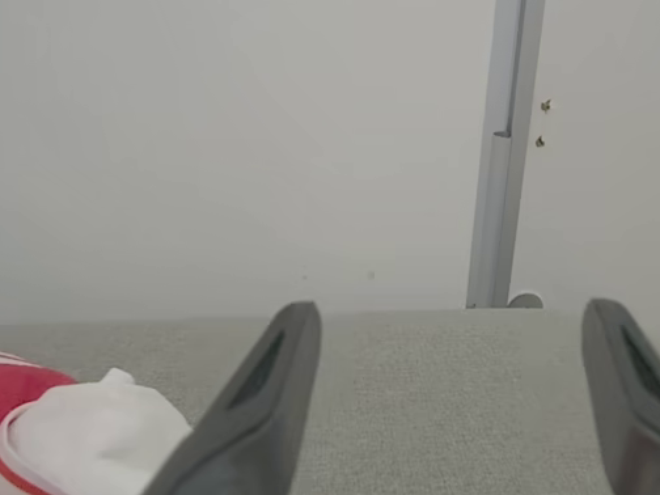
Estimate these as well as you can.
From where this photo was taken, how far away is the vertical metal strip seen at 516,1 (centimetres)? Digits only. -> 56.2
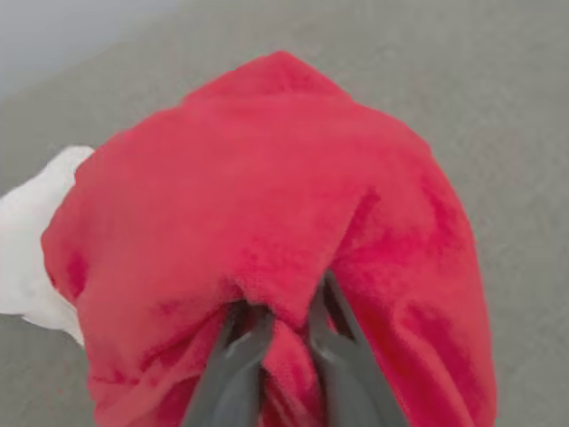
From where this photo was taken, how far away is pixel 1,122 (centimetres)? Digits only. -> 31.2
